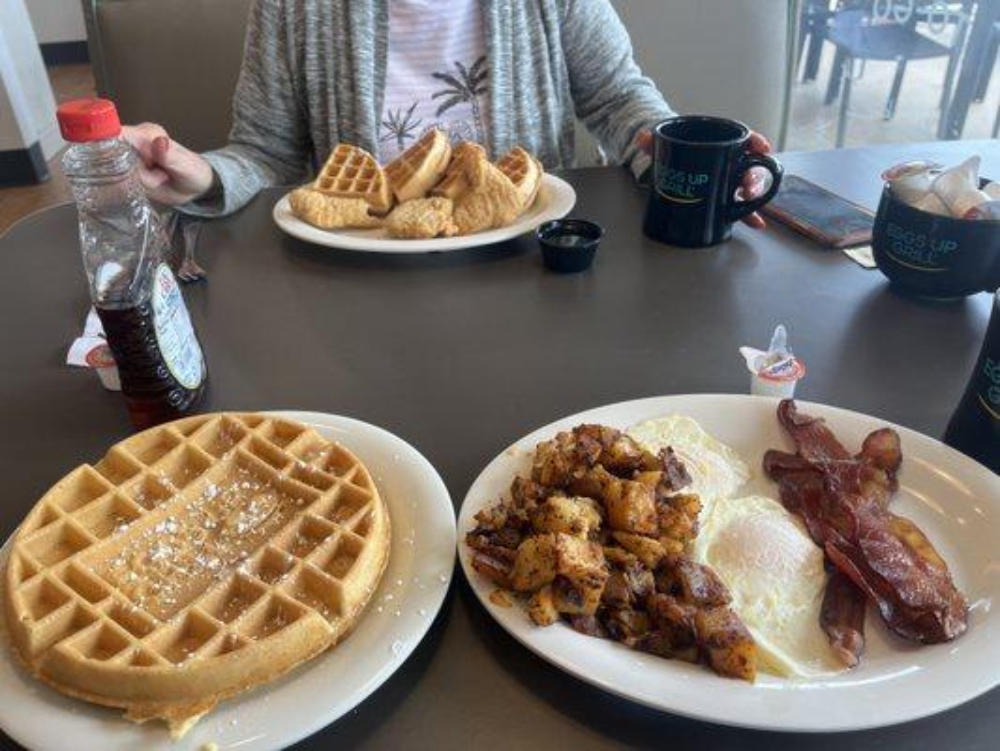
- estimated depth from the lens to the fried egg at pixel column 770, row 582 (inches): 23
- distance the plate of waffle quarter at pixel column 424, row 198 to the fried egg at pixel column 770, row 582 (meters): 0.45
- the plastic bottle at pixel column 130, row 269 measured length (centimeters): 19
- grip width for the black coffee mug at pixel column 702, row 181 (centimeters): 9
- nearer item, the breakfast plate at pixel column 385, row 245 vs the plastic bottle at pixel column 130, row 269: plastic bottle
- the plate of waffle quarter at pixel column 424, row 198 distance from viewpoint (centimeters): 92
